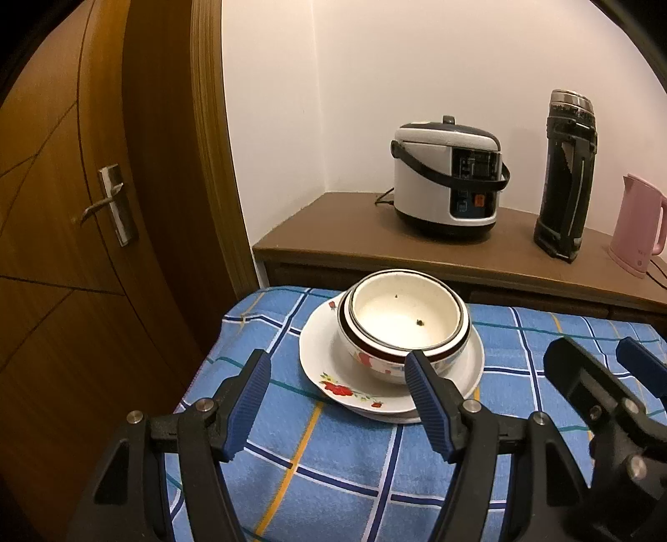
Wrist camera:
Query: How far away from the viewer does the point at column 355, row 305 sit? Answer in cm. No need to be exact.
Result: About 24 cm.
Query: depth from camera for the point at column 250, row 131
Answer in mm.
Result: 365 mm or so.
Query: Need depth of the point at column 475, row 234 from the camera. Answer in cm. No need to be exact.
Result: The point at column 475, row 234 sits about 40 cm away.
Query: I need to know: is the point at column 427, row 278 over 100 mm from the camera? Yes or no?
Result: yes
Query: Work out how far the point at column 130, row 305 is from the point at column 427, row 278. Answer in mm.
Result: Straight line: 519 mm.
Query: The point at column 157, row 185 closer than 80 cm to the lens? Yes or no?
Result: yes
